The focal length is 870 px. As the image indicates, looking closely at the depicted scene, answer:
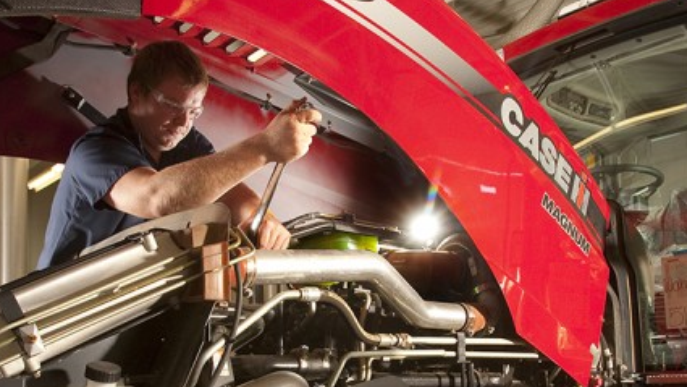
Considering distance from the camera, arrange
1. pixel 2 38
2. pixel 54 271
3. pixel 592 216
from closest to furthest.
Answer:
pixel 54 271
pixel 2 38
pixel 592 216

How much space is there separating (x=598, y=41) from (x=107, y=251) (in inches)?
89.3

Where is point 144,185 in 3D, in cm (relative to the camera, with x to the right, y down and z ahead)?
(-38, -2, 168)

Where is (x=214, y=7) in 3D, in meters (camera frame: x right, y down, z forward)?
(-0.23, -0.33, 1.56)

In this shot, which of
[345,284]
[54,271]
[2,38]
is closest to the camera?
[54,271]

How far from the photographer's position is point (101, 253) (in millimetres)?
1542

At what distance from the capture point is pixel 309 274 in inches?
71.5

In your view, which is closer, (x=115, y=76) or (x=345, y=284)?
(x=115, y=76)

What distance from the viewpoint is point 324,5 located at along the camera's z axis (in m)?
1.75

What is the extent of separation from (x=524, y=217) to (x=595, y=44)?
49.5 inches

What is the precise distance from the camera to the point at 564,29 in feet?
10.9

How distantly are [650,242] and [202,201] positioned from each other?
1.99 m

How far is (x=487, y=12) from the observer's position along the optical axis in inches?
385

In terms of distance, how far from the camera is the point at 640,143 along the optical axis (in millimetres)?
3263

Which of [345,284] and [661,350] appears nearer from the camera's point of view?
[345,284]

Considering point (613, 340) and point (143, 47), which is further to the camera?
point (613, 340)

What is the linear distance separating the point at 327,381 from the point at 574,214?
0.94m

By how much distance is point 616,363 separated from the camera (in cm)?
290

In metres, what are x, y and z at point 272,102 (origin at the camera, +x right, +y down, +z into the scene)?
(-0.16, -0.20, 1.90)

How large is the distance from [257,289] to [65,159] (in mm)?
512

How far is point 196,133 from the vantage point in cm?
178

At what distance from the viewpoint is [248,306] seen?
189 centimetres

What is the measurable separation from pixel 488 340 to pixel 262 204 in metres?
0.75
